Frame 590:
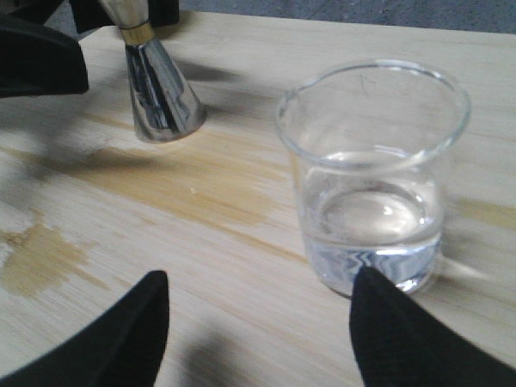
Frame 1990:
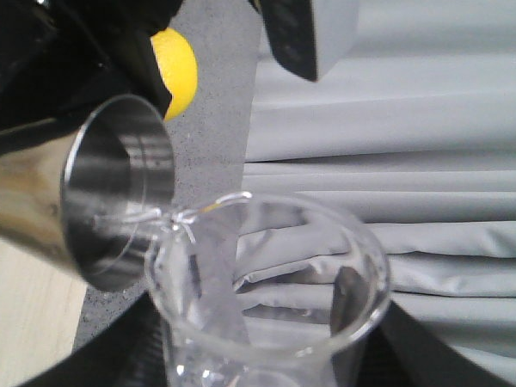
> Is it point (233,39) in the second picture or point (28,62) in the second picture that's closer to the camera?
Of point (233,39) in the second picture and point (28,62) in the second picture, the one in front from the camera's view is point (28,62) in the second picture.
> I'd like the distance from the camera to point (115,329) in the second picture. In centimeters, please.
The photo places point (115,329) in the second picture at a depth of 8.2 centimeters.
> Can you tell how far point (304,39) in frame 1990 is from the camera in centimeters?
Point (304,39) in frame 1990 lies at roughly 12.5 centimeters from the camera.
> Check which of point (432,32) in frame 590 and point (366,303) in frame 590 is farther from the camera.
Measured from the camera, the farther of point (432,32) in frame 590 and point (366,303) in frame 590 is point (432,32) in frame 590.
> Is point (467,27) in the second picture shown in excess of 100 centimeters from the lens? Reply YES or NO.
NO
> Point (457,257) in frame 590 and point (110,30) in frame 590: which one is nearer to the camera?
When point (457,257) in frame 590 and point (110,30) in frame 590 are compared by distance to the camera, the closer is point (457,257) in frame 590.
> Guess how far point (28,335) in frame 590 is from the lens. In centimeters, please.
Looking through the camera, point (28,335) in frame 590 is about 14.6 centimeters away.
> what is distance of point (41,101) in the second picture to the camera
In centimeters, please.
The distance between the lens and point (41,101) in the second picture is 11.7 centimeters.
